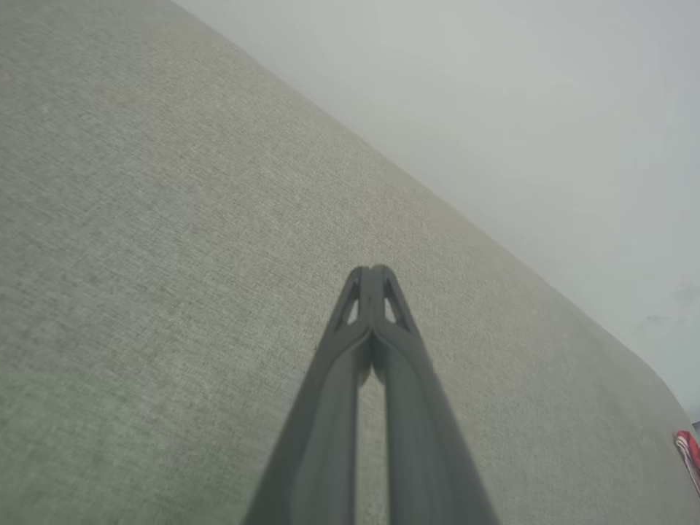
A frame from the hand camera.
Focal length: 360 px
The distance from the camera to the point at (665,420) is seventeen inches.
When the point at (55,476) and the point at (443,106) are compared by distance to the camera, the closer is the point at (55,476).
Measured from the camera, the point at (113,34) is eleven inches away.
